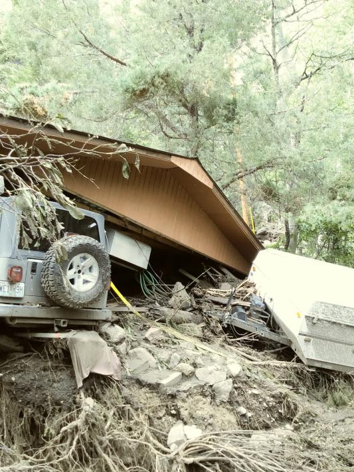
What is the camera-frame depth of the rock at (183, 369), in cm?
739.5
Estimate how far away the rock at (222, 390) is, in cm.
713.3
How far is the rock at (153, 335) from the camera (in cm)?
834.4
